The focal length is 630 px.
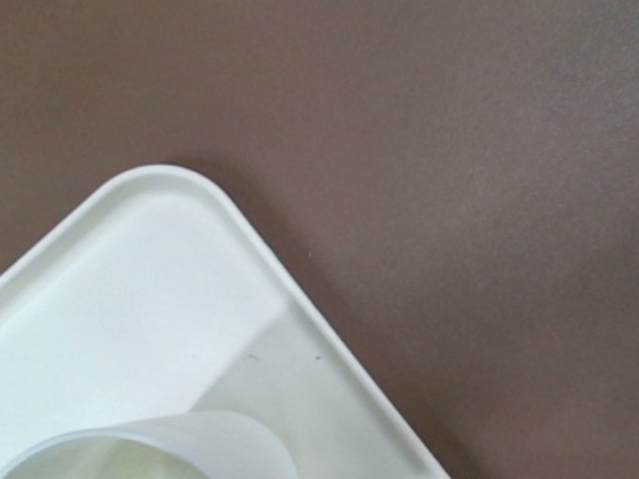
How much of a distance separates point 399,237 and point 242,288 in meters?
0.059

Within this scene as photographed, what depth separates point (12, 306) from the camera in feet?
0.797

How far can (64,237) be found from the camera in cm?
23.4

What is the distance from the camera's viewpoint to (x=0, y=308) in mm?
242

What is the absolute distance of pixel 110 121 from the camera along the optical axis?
247 millimetres

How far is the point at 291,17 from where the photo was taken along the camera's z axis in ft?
0.779

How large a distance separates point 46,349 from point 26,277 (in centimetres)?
2.8

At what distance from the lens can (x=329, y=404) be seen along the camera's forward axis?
0.724 ft

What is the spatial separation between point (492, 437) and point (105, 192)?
0.528 feet

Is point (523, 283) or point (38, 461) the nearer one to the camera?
point (38, 461)

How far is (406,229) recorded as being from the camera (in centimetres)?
22.3

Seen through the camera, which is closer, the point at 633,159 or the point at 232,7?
the point at 633,159

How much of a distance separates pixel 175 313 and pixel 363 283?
6.9 cm

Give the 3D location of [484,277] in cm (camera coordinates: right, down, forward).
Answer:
(5.8, 1.3, 21.7)

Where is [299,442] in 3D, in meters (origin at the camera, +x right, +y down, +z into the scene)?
(-0.007, 0.073, 0.222)

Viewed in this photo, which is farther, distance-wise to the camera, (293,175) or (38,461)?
(293,175)

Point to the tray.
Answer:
(92, 313)

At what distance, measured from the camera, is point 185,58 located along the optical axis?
0.800 feet
